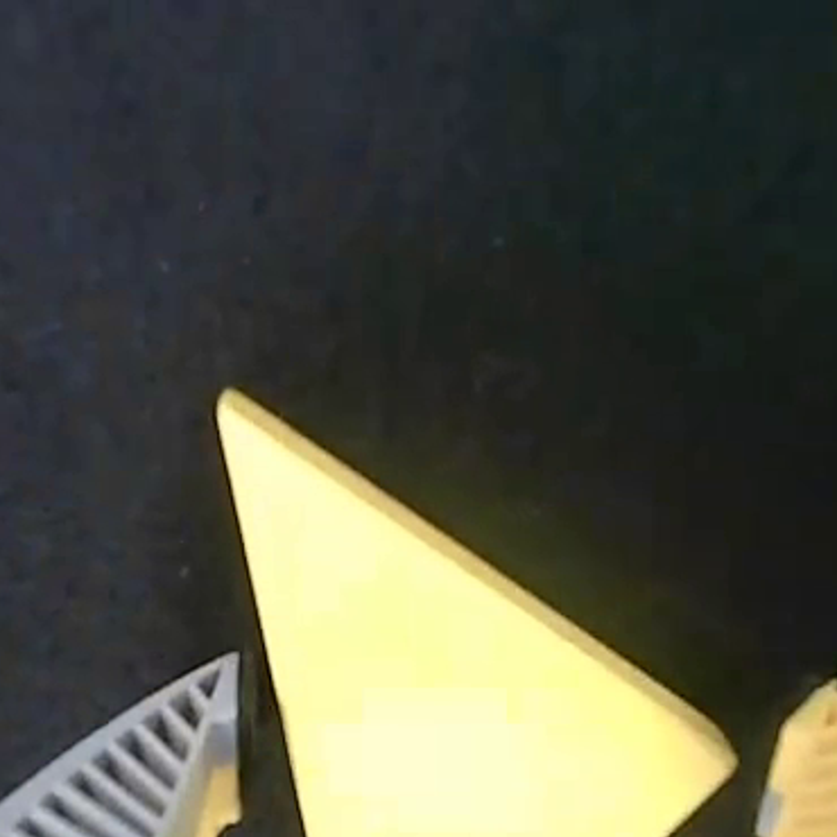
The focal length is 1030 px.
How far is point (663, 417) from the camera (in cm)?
10.9
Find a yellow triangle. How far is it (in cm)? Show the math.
Pixel: (489, 768)
Endpoints: (288, 743), (635, 669)
Span in pixels = √((635 - 288)² + (743 - 669)²) = 355 px
True span ≈ 3.9 cm
Depth = focal length · true span / span in pixels = 1030 · 3.9 / 355 = 11.3 cm
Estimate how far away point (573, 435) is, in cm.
10.9
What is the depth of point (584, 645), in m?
0.109
